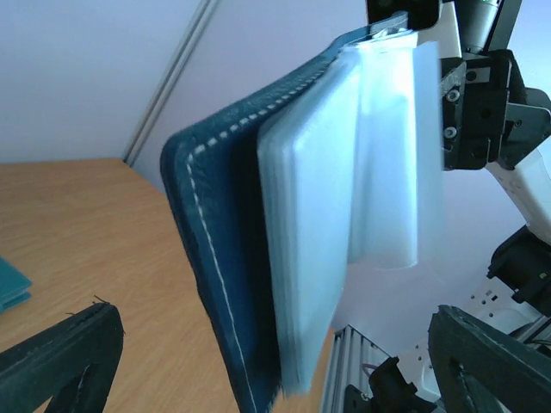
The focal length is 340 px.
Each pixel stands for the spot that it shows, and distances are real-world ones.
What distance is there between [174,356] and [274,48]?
0.66 meters

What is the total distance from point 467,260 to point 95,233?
2.519 ft

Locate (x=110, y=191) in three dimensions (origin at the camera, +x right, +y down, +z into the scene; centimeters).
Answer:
(-35.1, -2.7, 72.7)

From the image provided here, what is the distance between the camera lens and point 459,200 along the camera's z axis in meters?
0.73

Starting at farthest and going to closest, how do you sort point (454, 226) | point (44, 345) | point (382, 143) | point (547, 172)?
point (454, 226)
point (547, 172)
point (382, 143)
point (44, 345)

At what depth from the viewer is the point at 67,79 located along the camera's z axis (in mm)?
614

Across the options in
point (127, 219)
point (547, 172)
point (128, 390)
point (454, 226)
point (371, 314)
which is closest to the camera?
point (547, 172)

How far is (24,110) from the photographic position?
580 mm

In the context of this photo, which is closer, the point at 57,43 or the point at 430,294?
the point at 57,43

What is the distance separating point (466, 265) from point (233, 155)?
828 mm

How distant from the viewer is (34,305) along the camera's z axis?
0.42m

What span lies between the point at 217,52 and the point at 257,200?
2.697 ft

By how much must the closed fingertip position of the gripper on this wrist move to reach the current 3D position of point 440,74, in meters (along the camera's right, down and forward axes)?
(0.091, -0.105, 0.087)

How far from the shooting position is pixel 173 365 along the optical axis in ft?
1.51

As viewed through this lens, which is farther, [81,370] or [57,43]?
[57,43]

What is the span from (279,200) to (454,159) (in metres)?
0.18

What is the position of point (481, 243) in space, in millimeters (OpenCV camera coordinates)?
(459, 88, 734)

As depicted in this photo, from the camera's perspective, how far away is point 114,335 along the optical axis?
92mm

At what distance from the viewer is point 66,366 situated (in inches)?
2.81

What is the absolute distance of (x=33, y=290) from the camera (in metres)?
0.43

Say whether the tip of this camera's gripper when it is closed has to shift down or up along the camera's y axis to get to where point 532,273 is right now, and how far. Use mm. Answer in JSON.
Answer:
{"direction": "down", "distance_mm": 53}

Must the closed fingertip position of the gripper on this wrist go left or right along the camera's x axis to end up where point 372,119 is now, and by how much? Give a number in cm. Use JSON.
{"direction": "right", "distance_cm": 3.7}

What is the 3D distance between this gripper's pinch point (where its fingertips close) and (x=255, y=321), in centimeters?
1.6

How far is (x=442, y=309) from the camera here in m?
0.09

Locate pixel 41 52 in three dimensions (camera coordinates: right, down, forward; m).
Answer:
(-0.376, -0.247, 0.543)

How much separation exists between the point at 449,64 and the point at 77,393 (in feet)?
0.72

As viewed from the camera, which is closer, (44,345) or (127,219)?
(44,345)
